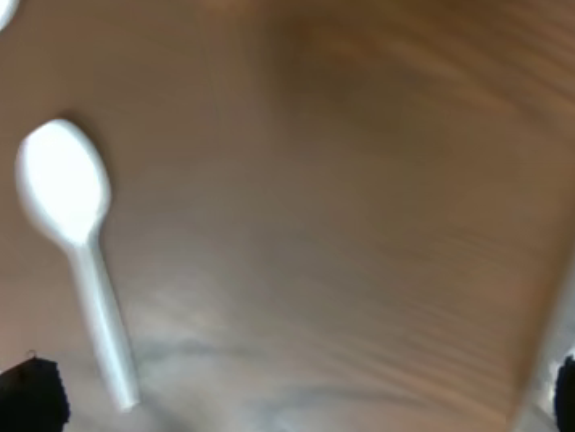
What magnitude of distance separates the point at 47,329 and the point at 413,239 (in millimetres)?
222

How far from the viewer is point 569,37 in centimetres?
30.2

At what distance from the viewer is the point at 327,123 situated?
30.4 cm

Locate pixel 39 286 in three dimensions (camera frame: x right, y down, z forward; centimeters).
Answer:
(-14.4, 4.1, 30.9)

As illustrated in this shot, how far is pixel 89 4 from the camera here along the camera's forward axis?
0.968 ft

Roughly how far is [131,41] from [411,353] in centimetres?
24.6

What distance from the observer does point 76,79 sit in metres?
0.298

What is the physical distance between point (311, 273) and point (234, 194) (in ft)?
0.213

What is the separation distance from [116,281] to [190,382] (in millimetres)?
75

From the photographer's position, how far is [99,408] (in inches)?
12.44

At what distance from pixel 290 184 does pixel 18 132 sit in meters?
0.158

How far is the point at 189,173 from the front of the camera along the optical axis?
30.5cm

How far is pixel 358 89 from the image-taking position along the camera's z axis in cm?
30.2

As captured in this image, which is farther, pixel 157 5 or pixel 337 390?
pixel 337 390

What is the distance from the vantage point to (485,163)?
30.8 cm

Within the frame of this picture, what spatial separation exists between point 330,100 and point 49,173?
0.544 feet

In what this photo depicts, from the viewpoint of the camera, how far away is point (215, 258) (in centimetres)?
30.9

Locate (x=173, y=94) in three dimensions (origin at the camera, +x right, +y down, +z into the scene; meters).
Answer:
(-0.065, -0.070, 0.300)

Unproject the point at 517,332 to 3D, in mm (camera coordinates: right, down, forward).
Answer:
(141, 72, 317)

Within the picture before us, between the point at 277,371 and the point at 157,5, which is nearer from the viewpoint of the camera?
the point at 157,5
